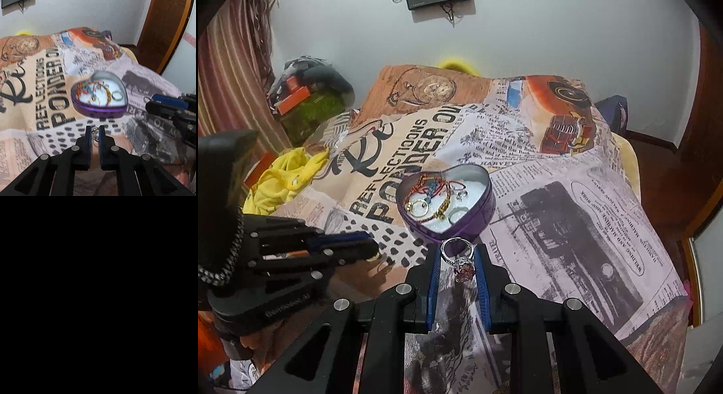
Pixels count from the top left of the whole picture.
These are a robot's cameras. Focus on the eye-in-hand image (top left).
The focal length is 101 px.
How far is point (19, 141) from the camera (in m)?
0.11
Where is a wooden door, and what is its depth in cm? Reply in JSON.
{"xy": [166, 30], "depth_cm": 105.7}
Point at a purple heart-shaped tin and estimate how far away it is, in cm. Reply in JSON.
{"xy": [104, 110], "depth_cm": 15.6}
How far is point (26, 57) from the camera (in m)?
0.30
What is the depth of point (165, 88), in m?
0.24
